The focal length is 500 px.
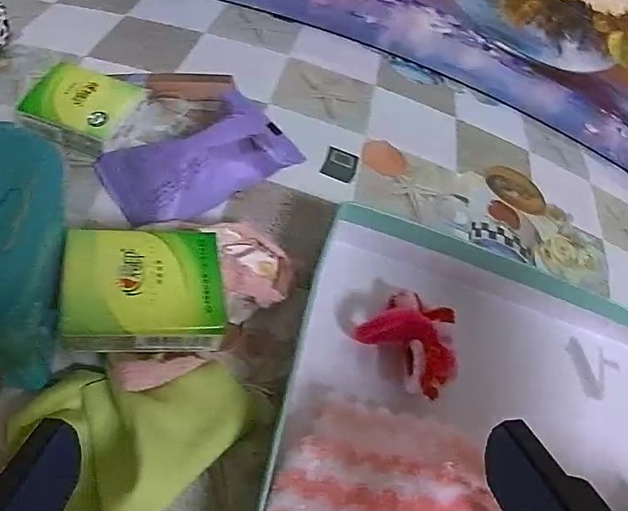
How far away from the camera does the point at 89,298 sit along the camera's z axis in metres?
0.171

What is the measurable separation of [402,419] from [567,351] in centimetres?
13.3

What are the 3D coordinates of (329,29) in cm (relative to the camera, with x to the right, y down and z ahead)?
(1.5, -18.6, 38.6)

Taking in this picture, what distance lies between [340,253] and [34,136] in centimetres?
16.2

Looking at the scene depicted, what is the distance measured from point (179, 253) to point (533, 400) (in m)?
0.201

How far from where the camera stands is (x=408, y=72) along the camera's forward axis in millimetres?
387

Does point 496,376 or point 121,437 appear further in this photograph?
point 496,376

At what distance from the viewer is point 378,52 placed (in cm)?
39.1

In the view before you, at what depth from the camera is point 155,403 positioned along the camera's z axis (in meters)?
0.181

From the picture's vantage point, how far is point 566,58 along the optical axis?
0.368 metres

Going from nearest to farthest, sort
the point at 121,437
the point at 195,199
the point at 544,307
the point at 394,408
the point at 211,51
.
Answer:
the point at 121,437 → the point at 394,408 → the point at 195,199 → the point at 544,307 → the point at 211,51

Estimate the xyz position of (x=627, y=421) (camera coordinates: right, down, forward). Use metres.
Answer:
(0.202, 0.101, 0.262)

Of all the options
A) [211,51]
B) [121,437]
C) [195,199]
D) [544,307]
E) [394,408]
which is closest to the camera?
[121,437]

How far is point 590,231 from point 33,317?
1.207 feet

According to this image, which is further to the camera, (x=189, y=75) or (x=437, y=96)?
(x=437, y=96)

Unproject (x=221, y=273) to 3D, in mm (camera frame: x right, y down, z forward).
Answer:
(-36, 7, 196)

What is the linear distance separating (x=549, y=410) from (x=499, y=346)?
0.048 meters

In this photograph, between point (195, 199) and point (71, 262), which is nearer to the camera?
point (71, 262)

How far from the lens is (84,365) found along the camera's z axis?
20.0 centimetres

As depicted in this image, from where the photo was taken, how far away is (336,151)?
1.019 feet

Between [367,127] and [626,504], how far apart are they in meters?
0.296

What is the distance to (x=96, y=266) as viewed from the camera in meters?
0.178

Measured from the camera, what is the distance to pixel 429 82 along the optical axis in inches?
15.23
